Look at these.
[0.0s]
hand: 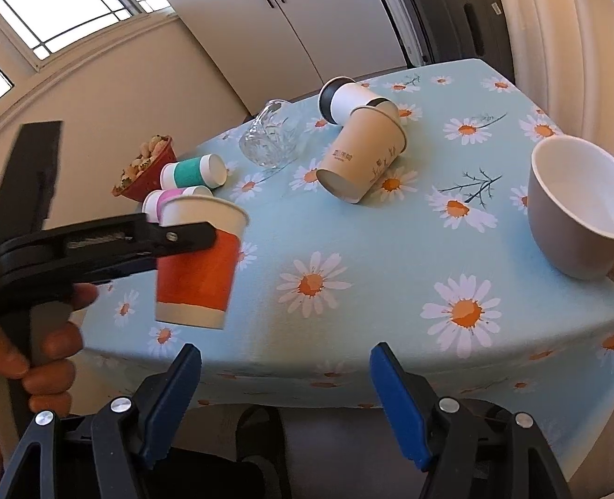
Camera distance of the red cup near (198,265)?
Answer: roughly 18.4 centimetres
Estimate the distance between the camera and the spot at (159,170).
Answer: roughly 52.6 centimetres
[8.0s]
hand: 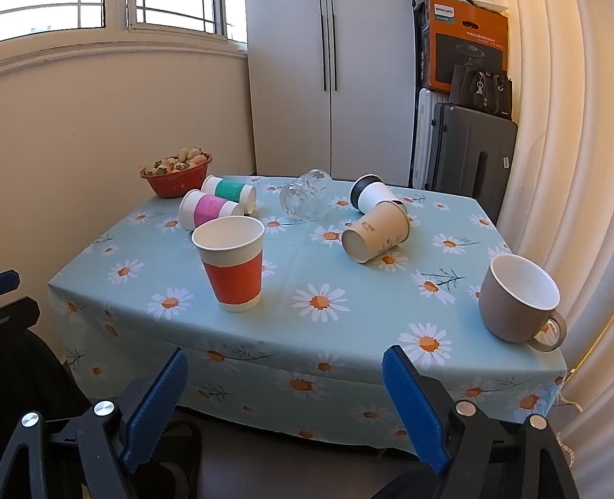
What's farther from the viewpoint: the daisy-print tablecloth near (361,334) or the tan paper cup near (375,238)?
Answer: the tan paper cup
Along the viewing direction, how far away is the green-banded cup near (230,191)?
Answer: roughly 50.0 centimetres
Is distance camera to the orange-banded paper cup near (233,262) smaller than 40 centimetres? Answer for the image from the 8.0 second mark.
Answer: yes
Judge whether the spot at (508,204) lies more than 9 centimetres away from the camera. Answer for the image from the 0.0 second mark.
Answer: yes
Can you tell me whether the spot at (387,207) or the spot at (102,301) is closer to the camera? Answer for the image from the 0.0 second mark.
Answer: the spot at (387,207)
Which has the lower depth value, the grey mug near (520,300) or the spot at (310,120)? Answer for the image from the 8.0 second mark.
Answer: the grey mug near (520,300)
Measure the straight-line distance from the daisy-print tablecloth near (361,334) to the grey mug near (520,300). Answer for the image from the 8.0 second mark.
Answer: roughly 17.4 centimetres
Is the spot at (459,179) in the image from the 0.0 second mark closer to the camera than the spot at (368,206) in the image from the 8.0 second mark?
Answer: yes
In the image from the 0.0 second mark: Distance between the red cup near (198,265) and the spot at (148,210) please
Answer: roughly 25.1 centimetres
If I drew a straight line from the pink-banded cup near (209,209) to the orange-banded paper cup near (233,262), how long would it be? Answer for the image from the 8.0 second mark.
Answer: roughly 19.8 centimetres
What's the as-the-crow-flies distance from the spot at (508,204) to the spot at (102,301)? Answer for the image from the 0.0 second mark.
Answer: roughly 60.1 centimetres
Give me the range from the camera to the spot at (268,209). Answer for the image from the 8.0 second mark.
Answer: roughly 54.9 centimetres
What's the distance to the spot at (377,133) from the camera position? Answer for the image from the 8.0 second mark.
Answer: roughly 161.1 centimetres
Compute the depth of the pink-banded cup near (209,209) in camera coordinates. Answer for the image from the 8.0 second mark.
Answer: roughly 43.5 centimetres
